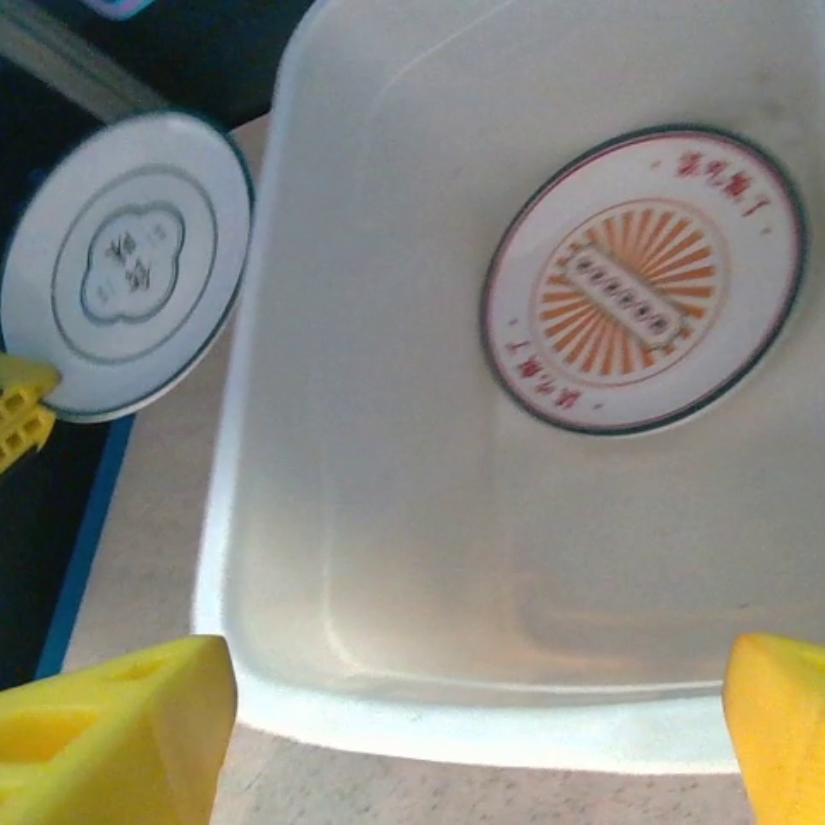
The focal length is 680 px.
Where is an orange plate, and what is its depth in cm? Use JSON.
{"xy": [645, 277], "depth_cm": 36.5}
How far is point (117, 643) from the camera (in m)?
0.56
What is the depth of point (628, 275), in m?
0.37
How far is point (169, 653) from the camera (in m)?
0.08
